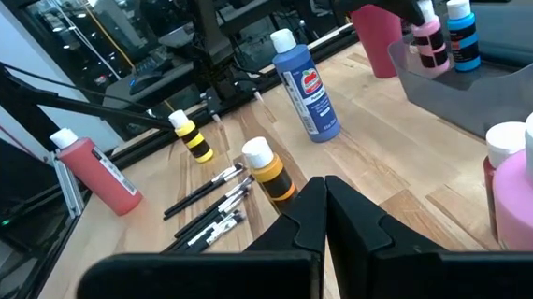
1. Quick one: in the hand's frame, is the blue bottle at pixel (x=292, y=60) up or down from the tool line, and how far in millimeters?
up 11 millimetres
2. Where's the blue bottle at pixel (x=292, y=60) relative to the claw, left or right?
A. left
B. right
A
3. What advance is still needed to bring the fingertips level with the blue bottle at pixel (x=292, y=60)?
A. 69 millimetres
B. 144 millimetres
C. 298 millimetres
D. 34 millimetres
C
